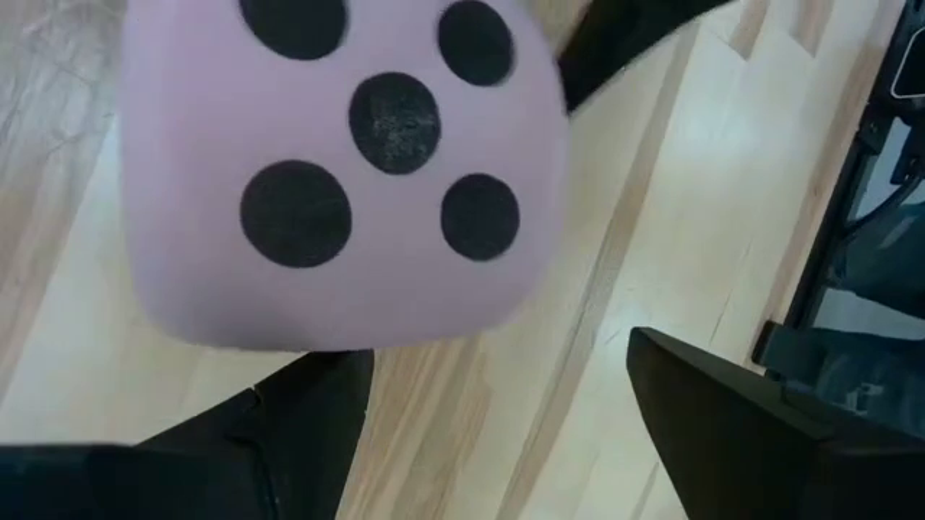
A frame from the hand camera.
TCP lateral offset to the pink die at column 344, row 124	Left: 3.1 centimetres.
